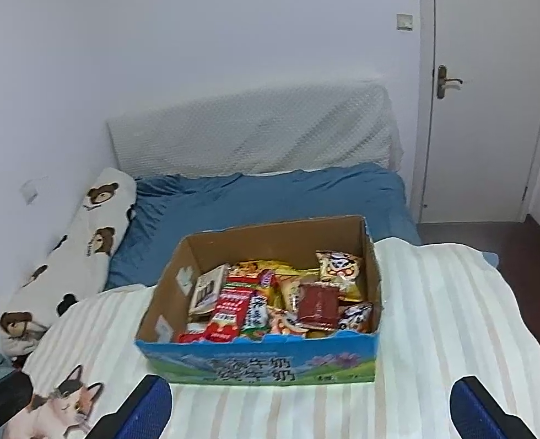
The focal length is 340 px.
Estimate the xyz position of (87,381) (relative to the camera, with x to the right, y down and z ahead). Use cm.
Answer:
(-31.6, 25.0, 46.3)

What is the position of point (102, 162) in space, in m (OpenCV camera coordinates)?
(-0.934, -0.350, 1.722)

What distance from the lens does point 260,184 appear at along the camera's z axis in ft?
5.566

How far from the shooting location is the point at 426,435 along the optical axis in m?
0.307

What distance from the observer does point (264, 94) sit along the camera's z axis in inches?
64.91

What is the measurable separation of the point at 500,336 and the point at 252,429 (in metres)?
0.371

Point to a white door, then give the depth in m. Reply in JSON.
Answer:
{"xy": [489, 83], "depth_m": 1.493}

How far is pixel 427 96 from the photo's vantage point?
160.5cm

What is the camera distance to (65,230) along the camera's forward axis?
138.5 centimetres

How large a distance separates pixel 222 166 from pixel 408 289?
147.1 centimetres

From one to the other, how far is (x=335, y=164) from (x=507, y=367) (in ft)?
4.974

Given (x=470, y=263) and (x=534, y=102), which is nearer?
(x=470, y=263)

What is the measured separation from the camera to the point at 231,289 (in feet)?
1.824

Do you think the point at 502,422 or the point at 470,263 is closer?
the point at 502,422

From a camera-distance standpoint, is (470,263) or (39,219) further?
(39,219)

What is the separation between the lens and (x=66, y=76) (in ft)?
4.530

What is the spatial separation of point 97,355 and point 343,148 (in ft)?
4.991

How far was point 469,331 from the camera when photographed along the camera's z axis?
0.405 metres
